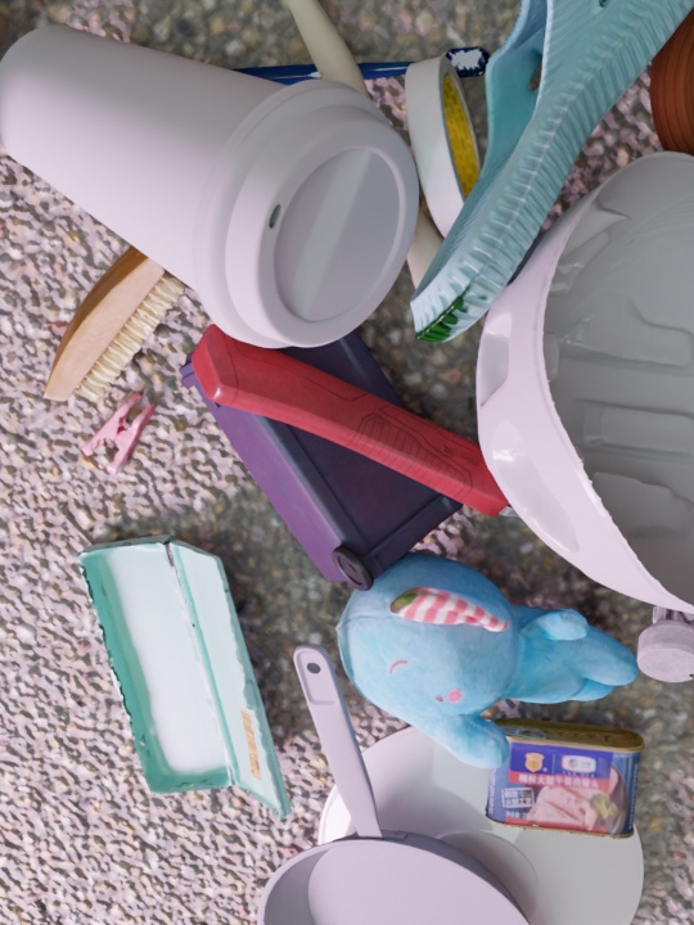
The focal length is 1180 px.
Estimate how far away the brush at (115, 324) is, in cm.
70.8
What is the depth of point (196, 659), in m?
0.751
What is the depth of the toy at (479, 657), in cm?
70.2
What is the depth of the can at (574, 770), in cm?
75.5
